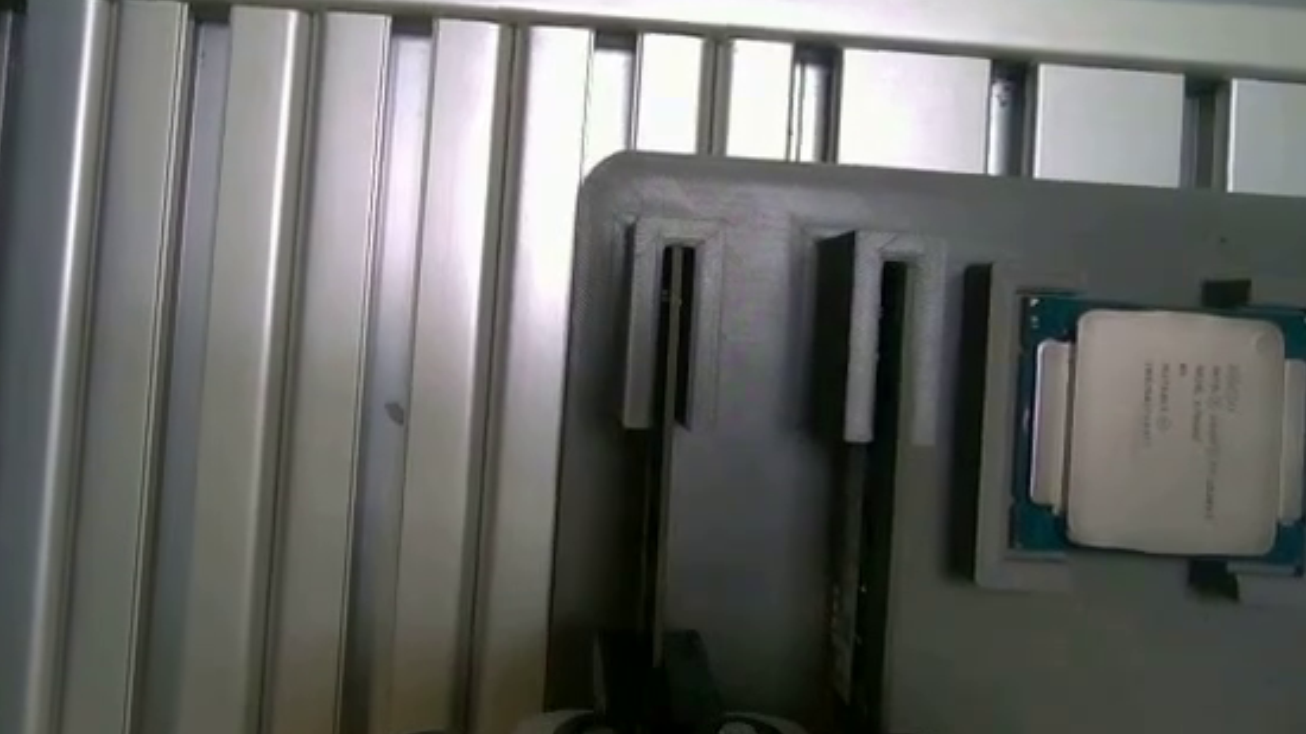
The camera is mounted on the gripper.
When the grey parts holder at pixel (841,566) is moved to the square CPU chip, does it go right or left in the photo? right
Quick one: the square CPU chip wider than 80 mm? True or false? false
To get to the grey parts holder at pixel (841,566), does the square CPU chip need to travel up or down in the frame? down
